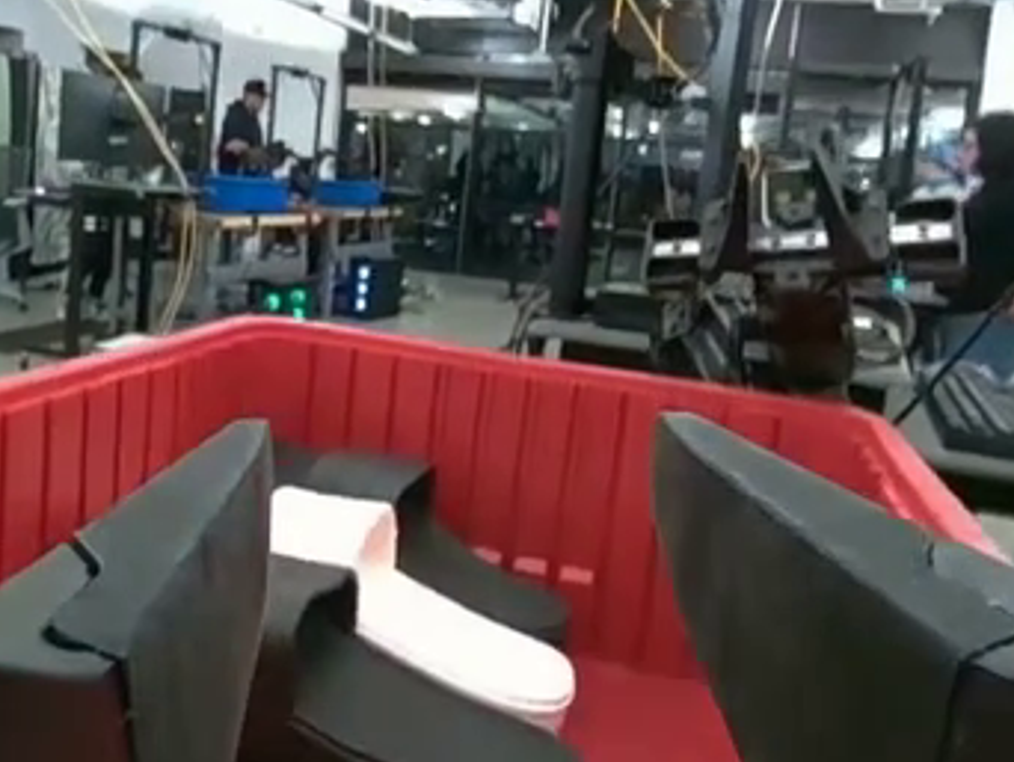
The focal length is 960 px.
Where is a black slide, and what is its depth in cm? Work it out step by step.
Location: (440, 564)
Edge pixels: (321, 454), (567, 625)
Apparent size = sqrt((567 - 321)**2 + (625 - 454)**2) = 300 px
True size ~ 18.6 cm
Distance from the camera = focal length * true size / apparent size = 960 * 18.6 / 300 = 59.5 cm
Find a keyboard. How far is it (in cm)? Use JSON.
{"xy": [994, 422], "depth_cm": 112.8}
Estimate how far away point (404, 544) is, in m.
0.616
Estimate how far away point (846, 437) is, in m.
0.558
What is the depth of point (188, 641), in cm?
7.1
